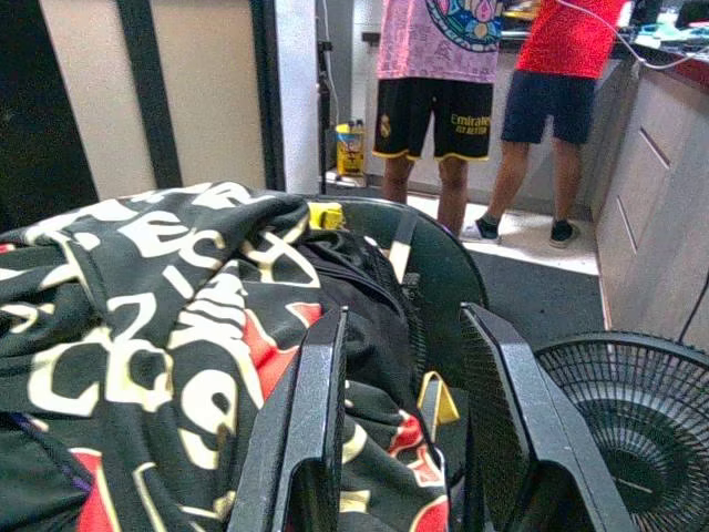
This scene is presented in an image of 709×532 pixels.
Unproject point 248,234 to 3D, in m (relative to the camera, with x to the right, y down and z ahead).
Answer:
(-0.055, -0.014, 0.241)

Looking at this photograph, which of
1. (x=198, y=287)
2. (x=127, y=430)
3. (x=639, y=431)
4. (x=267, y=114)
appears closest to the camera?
(x=127, y=430)

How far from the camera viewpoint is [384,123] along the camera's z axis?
133.8cm

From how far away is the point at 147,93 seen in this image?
881mm

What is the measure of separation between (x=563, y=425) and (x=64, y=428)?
18.6 centimetres

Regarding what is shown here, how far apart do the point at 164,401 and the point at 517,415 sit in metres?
0.127

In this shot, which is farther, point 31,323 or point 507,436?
point 31,323

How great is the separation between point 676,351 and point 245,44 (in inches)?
39.80

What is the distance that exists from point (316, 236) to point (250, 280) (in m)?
0.125

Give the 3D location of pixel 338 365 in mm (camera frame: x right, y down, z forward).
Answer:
(-3, 19, 83)

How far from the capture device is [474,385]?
0.095m

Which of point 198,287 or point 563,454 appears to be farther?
point 198,287

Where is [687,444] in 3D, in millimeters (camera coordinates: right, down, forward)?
(360, 197, 486)

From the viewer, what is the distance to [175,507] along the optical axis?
5.46 inches

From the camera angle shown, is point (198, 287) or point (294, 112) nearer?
point (198, 287)

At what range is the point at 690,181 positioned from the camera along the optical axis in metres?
0.969

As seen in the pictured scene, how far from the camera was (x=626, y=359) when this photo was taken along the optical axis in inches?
19.87

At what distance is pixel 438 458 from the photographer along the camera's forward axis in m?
0.217

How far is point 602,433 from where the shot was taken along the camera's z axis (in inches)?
20.62

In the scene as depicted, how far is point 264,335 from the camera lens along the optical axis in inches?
7.30

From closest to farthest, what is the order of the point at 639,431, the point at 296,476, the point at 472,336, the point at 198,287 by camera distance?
the point at 296,476 < the point at 472,336 < the point at 198,287 < the point at 639,431

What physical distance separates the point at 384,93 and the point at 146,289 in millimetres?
1229

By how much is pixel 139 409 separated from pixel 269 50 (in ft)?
3.562
